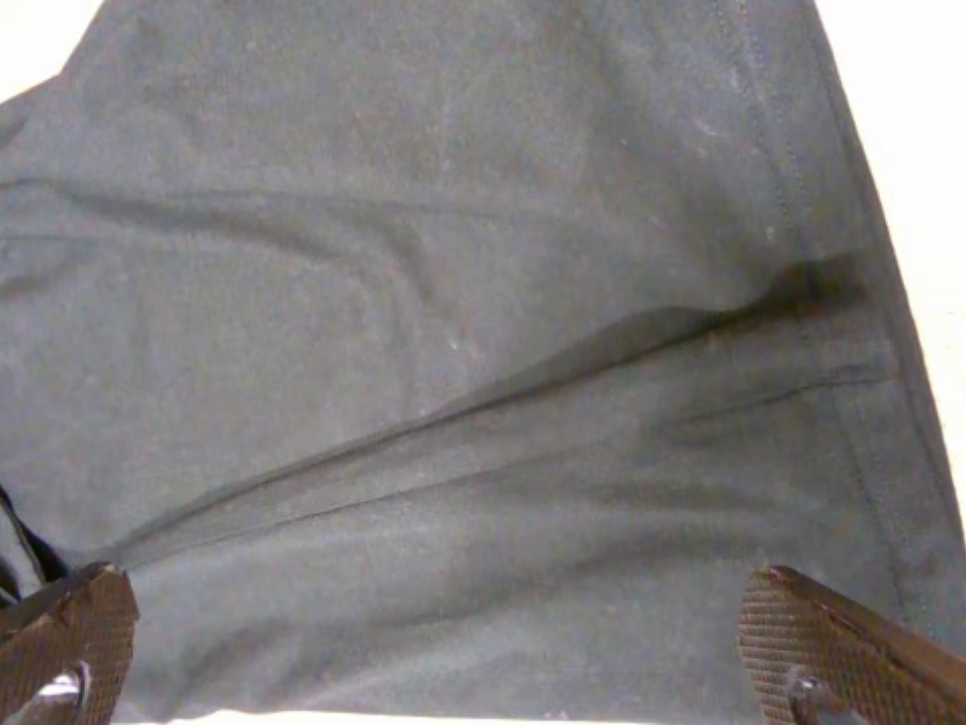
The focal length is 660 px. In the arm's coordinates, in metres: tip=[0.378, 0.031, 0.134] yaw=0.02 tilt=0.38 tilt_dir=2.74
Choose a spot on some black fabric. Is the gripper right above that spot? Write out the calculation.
Black fabric: pixel (387, 305)
Where the gripper would land: (584, 356)
Gap right in the picture ≈ -0.074 m
Gap up in the picture ≈ 0.012 m
Picture right, in the arm's axes = (cos(yaw), sin(yaw)) = (cos(0.02), sin(0.02)) = (1.000, 0.020)
Picture up, in the arm's axes = (-sin(yaw), cos(yaw)) = (-0.020, 1.000)
Move = gap right × picture right + gap up × picture up = -0.074 × (1.000, 0.020) + 0.012 × (-0.020, 1.000) = (-0.074, 0.011) m
New position = tip + move = (0.378, 0.031) + (-0.074, 0.011) = (0.304, 0.042) m
Distance to move = √((-0.074)² + 0.011²) = 0.075 m
Lined up (within 0.02 m)? 0.075 ≥ 0.02, so no
